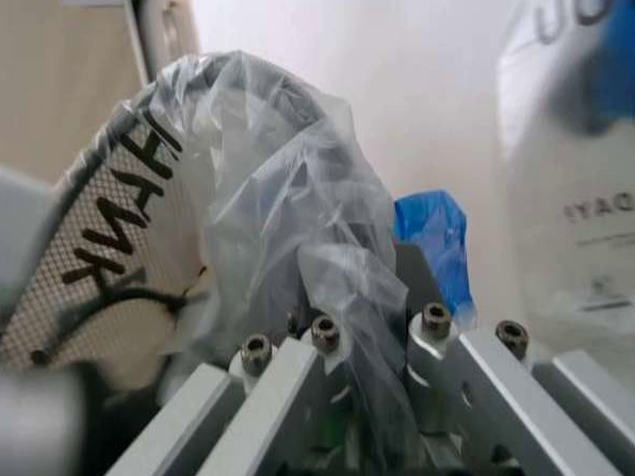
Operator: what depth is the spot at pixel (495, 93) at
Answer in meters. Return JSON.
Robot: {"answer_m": 0.386}
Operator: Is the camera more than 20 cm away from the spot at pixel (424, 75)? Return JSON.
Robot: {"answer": true}
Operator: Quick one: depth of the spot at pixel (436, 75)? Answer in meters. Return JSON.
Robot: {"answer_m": 0.431}
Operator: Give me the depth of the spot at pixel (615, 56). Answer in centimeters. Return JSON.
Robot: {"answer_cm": 30.0}
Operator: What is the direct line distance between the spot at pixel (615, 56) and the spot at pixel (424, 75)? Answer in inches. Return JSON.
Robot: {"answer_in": 7.5}
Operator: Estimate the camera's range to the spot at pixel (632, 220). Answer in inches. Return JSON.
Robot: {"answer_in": 12.4}
